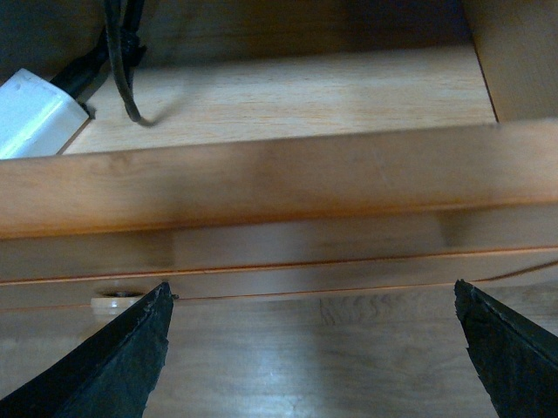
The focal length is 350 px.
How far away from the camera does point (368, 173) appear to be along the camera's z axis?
0.069 m

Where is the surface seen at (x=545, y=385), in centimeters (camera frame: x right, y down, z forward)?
(5.4, 3.5, 7.0)

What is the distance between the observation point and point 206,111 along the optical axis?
185mm

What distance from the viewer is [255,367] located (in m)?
0.412

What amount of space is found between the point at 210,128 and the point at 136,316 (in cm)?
12.1

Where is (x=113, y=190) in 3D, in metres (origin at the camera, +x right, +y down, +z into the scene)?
(-0.034, -0.005, 0.072)

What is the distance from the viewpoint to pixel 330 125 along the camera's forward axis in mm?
179

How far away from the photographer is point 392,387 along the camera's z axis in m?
0.396

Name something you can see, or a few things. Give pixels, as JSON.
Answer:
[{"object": "charger", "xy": [34, 116]}]

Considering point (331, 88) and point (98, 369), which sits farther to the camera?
point (331, 88)

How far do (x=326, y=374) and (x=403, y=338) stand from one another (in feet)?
0.332

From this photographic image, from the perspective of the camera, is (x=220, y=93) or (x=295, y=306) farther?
(x=295, y=306)

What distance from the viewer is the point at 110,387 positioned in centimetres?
7.0

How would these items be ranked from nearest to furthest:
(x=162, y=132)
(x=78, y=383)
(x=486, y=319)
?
(x=78, y=383), (x=486, y=319), (x=162, y=132)

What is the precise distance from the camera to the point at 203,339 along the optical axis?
0.427m

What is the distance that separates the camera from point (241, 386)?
1.334 feet

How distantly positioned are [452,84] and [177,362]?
0.407m
